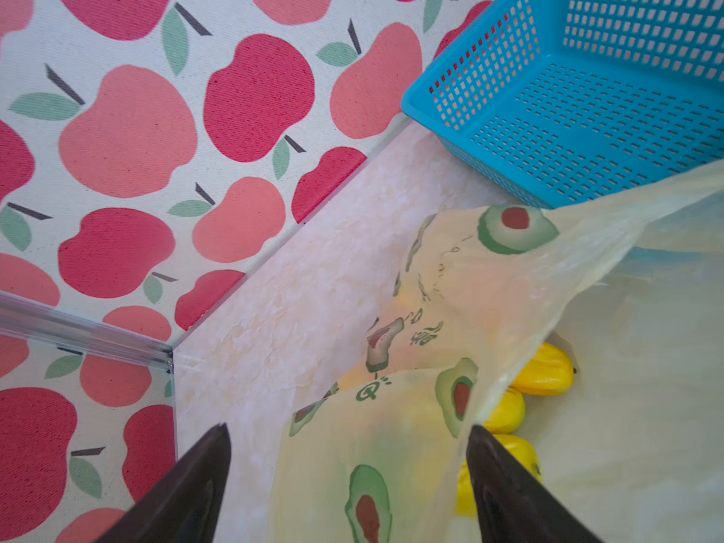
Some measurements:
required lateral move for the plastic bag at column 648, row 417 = right
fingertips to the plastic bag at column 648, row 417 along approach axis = 10.5 cm
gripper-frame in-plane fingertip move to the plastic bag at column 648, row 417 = right: 24.3 cm, down: 12.5 cm
